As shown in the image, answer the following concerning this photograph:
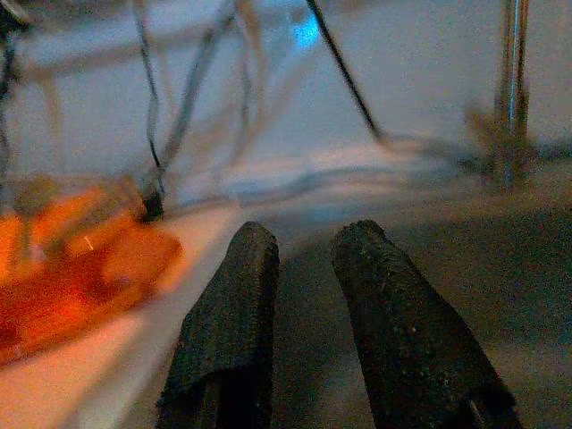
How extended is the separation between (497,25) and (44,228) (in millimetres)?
485

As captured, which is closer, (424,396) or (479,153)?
(424,396)

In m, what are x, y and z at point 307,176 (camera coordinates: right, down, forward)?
(0.026, -0.042, 0.432)

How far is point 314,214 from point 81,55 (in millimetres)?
331

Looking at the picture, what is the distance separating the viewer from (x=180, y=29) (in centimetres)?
38.1

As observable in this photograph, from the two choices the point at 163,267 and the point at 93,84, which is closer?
the point at 163,267

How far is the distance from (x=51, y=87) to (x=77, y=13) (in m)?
0.114

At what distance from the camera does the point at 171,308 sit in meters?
0.252

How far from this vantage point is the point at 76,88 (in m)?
0.443

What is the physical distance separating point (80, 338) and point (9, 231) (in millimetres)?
171

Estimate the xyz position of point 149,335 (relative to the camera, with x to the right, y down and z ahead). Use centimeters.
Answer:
(-8.7, 8.0, 22.6)

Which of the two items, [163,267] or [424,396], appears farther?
[163,267]

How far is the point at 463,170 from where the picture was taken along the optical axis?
1.272 ft

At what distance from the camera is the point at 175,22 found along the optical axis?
0.379m

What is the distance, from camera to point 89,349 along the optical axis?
0.224 metres

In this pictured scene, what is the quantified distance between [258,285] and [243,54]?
1.238 feet

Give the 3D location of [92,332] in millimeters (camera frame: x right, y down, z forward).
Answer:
(-132, 83, 240)

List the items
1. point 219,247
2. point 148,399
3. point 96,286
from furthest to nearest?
point 219,247 → point 96,286 → point 148,399

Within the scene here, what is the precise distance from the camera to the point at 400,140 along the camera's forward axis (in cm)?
40.3

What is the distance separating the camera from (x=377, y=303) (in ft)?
0.234

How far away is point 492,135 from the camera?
1.030 feet

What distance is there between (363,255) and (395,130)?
349 millimetres

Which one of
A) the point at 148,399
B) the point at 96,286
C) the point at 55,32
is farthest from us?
the point at 55,32
